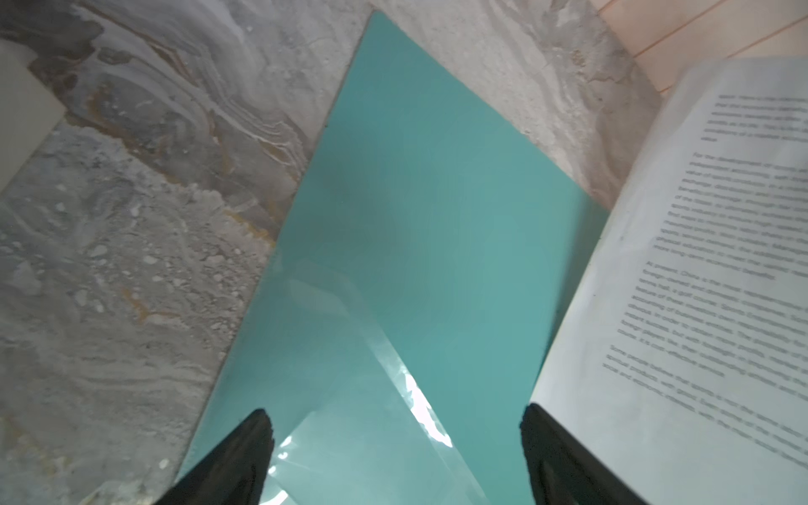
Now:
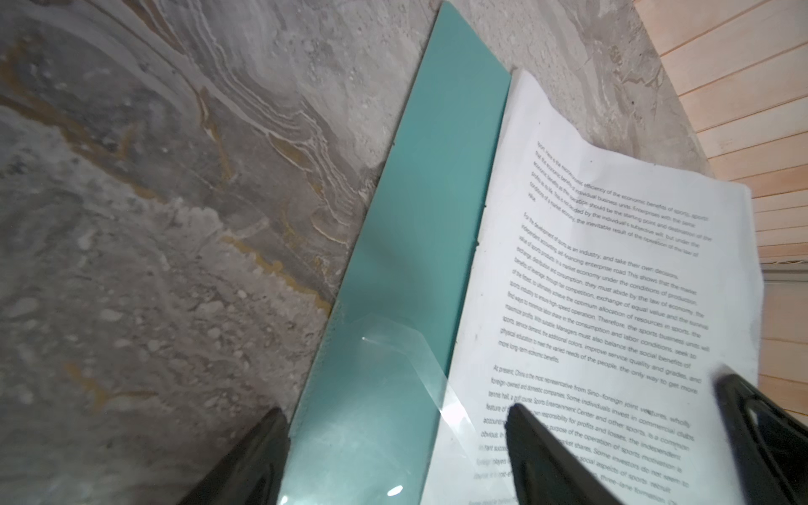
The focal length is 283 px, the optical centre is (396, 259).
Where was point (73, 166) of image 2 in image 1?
[128, 163]
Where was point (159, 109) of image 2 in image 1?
[182, 124]
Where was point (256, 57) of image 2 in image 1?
[248, 86]
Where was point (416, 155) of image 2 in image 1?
[376, 151]
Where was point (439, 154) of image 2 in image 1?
[396, 149]
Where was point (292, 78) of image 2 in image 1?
[274, 99]
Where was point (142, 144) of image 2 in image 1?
[171, 148]
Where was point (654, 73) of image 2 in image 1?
[626, 71]
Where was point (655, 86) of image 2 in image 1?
[627, 83]
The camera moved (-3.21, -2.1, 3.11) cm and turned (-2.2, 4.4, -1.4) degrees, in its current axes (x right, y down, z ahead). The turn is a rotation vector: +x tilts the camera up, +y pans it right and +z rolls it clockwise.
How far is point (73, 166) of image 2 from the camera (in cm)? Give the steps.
Match in image 1: (128, 163)
Lens distortion: small
With the camera's turn undone = (128, 163) rotated by (2.2, -4.4, 1.4) degrees = (82, 135)
Disparity in y = 135 - 166 = -31 px
Pixels from centre = 135 - 259 = -124 px
Depth = (focal length · move down - pixels from centre · move ahead) / disparity = (283 · (-2.1) - (-124) · 3.11) / (-31) = (-594.3 - (-385.64)) / (-31) = -208.66 / (-31) = 6.7 cm
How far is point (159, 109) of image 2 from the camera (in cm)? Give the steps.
Match in image 1: (182, 124)
Lens distortion: small
With the camera's turn undone = (182, 124) rotated by (2.2, -4.4, 1.4) degrees = (145, 95)
Disparity in x = 145 - 159 = -14 px
Pixels from centre = 145 - 396 = -251 px
Depth = (focal length · move right - pixels from centre · move ahead) / disparity = (283 · (-3.21) - (-251) · 3.11) / (-14) = (-908.43 - (-780.61)) / (-14) = -127.82 / (-14) = 9.1 cm
